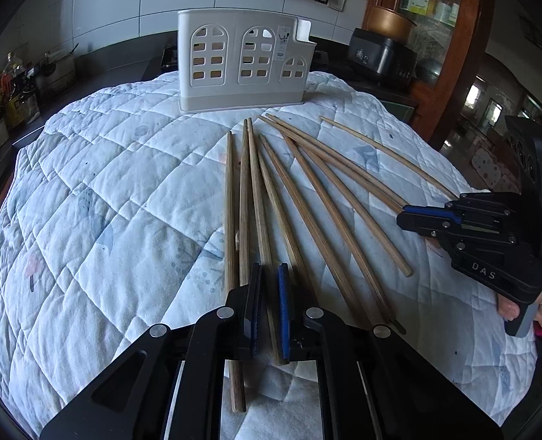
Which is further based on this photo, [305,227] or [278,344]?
[305,227]

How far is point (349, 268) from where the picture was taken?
0.459 feet

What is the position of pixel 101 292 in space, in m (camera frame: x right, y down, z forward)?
(-0.107, 0.047, 0.102)

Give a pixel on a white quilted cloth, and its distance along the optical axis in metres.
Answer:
(109, 183), 0.157 metres

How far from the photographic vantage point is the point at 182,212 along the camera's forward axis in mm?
150

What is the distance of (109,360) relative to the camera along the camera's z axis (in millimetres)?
78

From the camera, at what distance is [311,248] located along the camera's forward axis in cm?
14.6

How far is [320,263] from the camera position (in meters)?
0.14

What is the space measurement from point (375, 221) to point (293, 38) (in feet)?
0.83

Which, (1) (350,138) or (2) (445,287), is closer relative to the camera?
(2) (445,287)

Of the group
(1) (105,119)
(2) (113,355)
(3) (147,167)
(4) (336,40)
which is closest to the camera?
(2) (113,355)

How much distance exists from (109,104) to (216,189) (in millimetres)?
318

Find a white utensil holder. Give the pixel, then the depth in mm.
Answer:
[243,60], 218 mm

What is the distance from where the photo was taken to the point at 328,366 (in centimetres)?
5.4

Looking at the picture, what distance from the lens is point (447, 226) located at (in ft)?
0.42

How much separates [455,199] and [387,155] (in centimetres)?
11.8

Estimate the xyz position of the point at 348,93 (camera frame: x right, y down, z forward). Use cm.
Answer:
(17.2, -27.8, 40.4)

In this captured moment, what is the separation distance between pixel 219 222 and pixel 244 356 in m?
0.10

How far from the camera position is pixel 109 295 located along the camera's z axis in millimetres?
102
